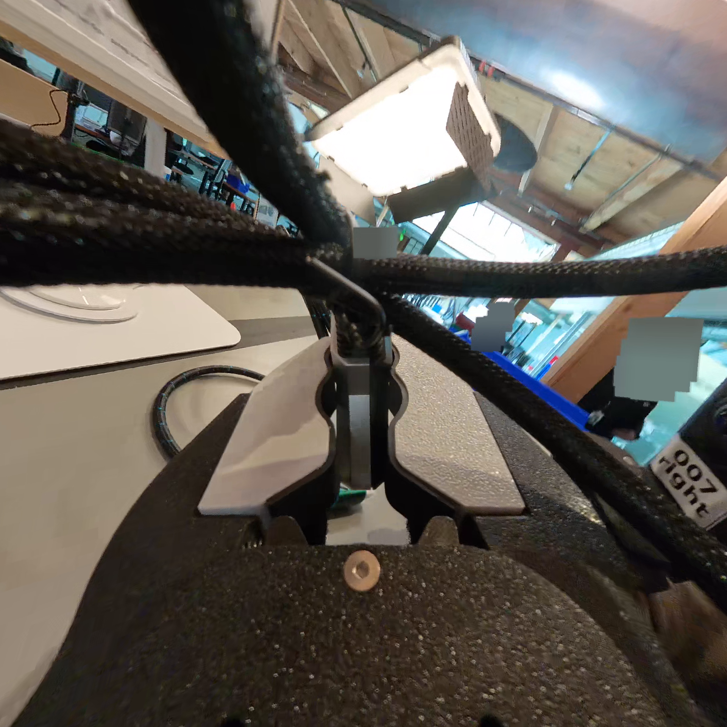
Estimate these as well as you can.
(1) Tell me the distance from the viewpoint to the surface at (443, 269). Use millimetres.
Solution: 65 millimeters
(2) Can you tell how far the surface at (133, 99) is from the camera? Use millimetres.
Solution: 228 millimeters
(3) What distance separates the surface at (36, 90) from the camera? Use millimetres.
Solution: 1109 millimeters
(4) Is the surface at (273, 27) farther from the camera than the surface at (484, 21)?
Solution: no
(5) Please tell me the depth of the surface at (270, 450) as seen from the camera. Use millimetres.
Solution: 75 millimeters
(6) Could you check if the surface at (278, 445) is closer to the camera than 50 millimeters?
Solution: no
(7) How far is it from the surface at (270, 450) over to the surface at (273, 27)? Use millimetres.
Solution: 414 millimeters
